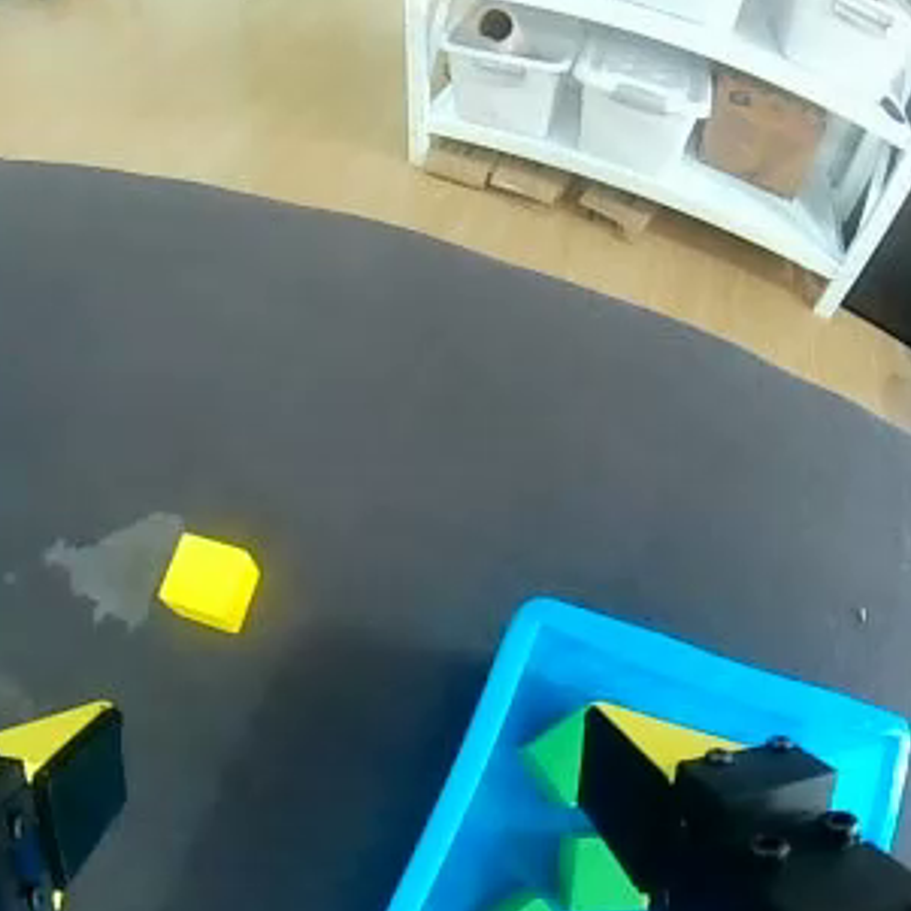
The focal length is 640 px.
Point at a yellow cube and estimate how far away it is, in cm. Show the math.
Position in the image: (210, 585)
Edges: (167, 566), (250, 596)
Apparent span = sqrt((250 - 167)^2 + (596 - 566)^2) = 88 px
Real span ≈ 3.7 cm
Depth = focal length * real span / apparent span = 640 * 3.7 / 88 = 26.9 cm
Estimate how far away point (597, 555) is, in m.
0.28
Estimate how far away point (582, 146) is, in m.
1.24
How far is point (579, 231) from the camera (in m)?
1.34
